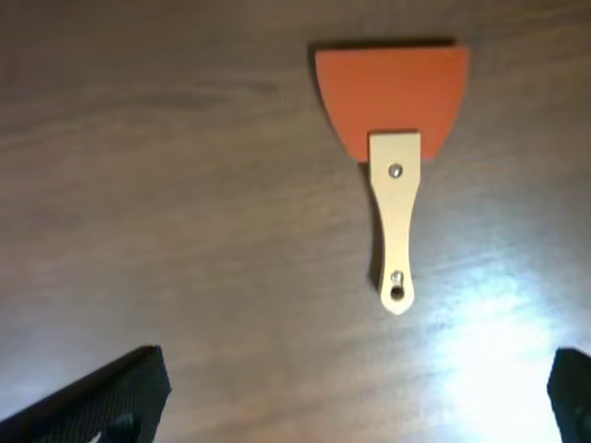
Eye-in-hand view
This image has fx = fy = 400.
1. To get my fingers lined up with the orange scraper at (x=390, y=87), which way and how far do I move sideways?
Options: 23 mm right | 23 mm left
23 mm right
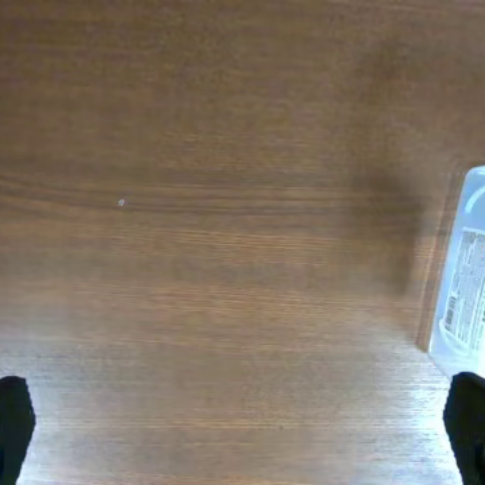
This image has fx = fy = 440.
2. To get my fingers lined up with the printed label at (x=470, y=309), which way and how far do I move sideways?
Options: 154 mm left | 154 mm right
154 mm right
